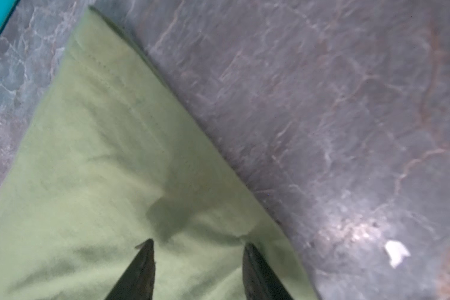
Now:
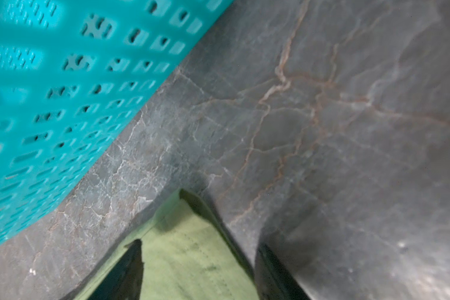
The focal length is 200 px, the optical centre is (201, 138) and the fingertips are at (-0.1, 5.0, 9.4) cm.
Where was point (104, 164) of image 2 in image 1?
[13, 21]
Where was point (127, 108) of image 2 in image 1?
out of view
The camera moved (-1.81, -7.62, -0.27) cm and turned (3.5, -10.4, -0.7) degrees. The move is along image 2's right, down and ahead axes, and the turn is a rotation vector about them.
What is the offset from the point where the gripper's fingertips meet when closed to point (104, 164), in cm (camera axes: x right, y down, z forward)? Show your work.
Match in image 1: (13, 21)
Lens distortion: small
Corrected for the turn = (13, 21) rotated by (-3.5, 10.4, 0.7) degrees = (77, 49)
Disparity in y = 49 - 164 = -115 px
Pixels from centre = 49 - 138 = -89 px
Depth = (focal length * move down - pixels from centre * move ahead) / disparity = (200 * (-7.62) - (-89) * (-0.27)) / (-115) = (-1524 - 24.03) / (-115) = -1548.03 / (-115) = 13.5 cm
Right of the camera = (x - centre x) * depth / focal length = (104 - 201) * 13.5 / 200 = -6.5 cm
Down from the camera = (y - centre y) * depth / focal length = (164 - 138) * 13.5 / 200 = 1.8 cm
Offset = (right, down, depth) - fingertips = (-6.5, 1.8, 13.5) - (-0.1, 5.0, 9.4) = (-6.4, -3.2, 4.1) cm
Would closing now pinch that exact spot? no
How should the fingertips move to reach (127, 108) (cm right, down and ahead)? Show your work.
Match in image 1: out of view, so can't triangulate
Depth by eye ~ 10.9 cm
Right of the camera = (x - centre x) * depth / focal length = (127 - 201) * 10.9 / 200 = -4.0 cm
Down from the camera = (y - centre y) * depth / focal length = (108 - 138) * 10.9 / 200 = -1.6 cm
Offset = (right, down, depth) - fingertips = (-4.0, -1.6, 10.9) - (-0.1, 5.0, 9.4) = (-3.9, -6.6, 1.5) cm
Would closing now pinch that exact spot? no
